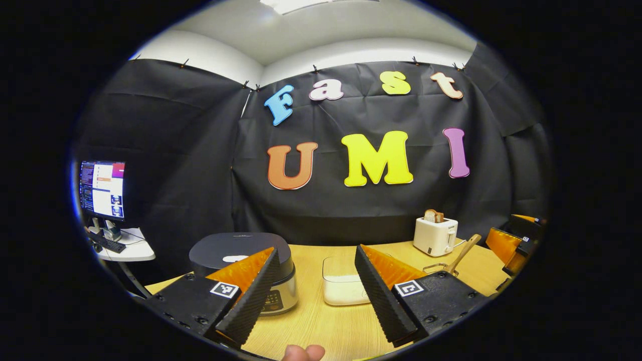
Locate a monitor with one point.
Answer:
(102, 189)

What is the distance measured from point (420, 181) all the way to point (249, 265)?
28.43 inches

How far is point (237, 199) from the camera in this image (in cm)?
89.5

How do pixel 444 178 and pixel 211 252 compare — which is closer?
pixel 211 252

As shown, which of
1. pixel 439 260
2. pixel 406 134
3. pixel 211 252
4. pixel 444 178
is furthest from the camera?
pixel 406 134

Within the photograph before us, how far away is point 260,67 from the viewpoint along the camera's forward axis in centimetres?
141.4

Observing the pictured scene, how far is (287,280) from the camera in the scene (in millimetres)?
223

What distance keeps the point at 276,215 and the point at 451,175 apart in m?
0.89

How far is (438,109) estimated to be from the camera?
22.37 inches

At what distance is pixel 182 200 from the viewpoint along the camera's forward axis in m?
0.65

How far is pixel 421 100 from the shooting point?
0.61 m

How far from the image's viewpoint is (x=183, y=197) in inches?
25.90

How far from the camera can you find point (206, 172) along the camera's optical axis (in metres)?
0.78

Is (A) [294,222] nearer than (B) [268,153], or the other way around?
(A) [294,222]

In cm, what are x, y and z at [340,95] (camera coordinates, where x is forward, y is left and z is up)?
(78.0, -12.3, 56.6)

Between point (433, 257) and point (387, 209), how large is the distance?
0.33m

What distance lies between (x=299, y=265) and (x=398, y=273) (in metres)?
0.52

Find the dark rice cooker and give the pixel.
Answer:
(235, 253)

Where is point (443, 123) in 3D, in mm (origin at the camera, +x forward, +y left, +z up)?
(558, -614, 332)

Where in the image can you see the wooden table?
[321,326]
